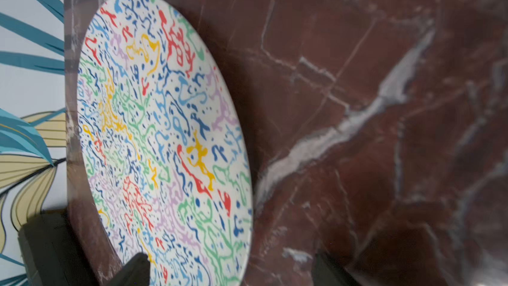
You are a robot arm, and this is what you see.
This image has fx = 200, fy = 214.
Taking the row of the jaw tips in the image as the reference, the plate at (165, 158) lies above it.
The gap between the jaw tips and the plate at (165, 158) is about 3.7 inches.
